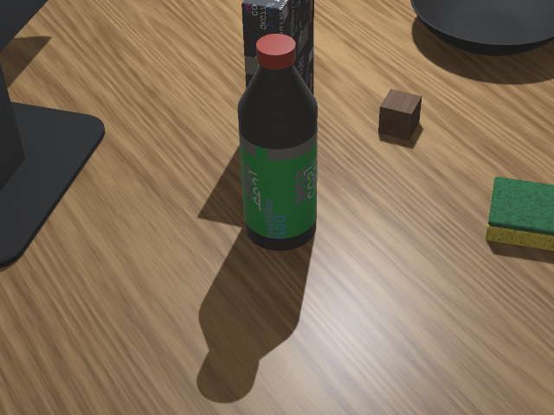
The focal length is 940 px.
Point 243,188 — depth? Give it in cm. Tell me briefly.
79.5 centimetres.
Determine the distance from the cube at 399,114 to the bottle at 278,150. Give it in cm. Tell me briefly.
It's about 21.3 centimetres.
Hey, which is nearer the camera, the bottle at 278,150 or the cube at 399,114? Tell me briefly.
It's the bottle.
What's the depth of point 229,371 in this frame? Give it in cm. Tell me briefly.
About 71.9 centimetres.
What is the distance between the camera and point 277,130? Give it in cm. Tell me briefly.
The camera is 72.6 centimetres from point 277,130.
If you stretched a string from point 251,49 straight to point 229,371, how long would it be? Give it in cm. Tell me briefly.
Roughly 29.3 centimetres in a straight line.
